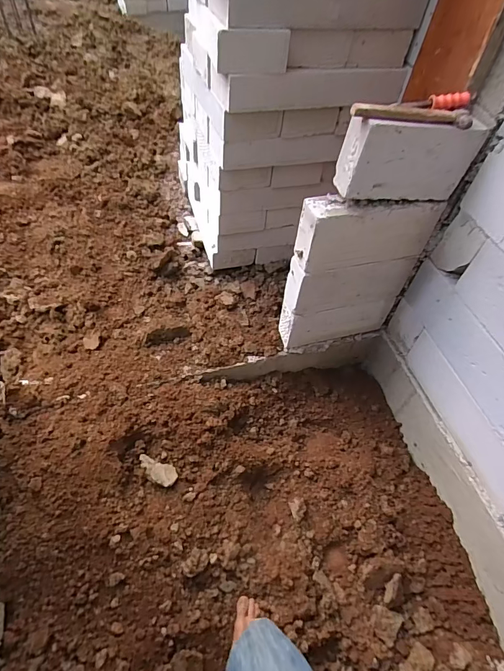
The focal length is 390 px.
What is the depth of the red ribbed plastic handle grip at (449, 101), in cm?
87.7
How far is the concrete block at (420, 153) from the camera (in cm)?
96.6
